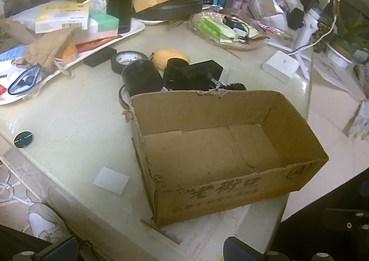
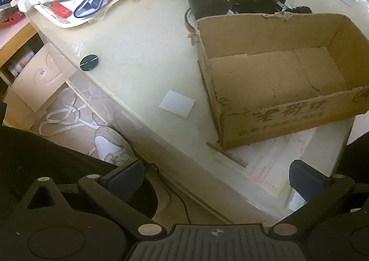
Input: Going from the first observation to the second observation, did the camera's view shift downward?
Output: yes
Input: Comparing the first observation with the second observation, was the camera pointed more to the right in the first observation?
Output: yes
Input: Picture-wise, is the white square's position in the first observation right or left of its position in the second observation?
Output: left
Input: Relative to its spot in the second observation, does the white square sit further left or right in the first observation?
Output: left
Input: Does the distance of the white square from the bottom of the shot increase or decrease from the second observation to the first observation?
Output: decrease
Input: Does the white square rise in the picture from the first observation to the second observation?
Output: yes
